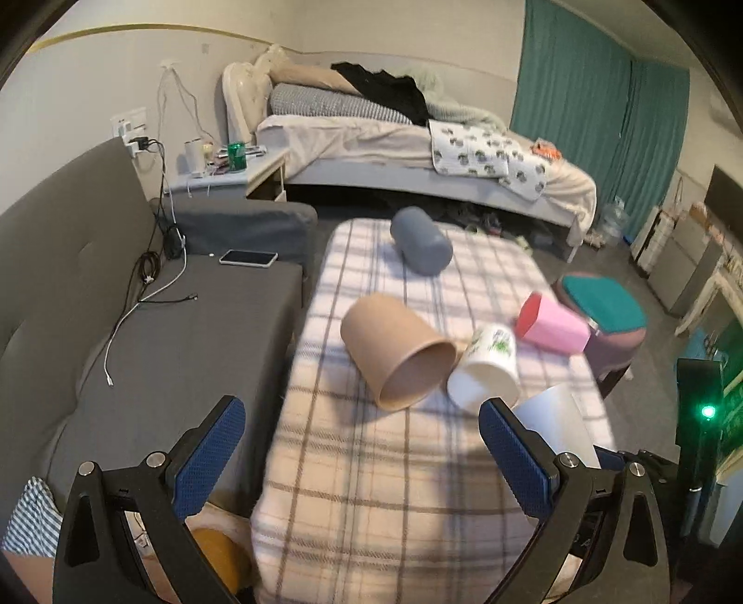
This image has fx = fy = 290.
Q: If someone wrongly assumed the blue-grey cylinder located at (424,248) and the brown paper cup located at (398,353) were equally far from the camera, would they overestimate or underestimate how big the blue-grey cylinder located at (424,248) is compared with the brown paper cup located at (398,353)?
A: Underestimate
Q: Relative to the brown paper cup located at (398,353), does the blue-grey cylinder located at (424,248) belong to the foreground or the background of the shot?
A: The background
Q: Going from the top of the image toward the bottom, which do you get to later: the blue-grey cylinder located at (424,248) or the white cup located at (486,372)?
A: The white cup
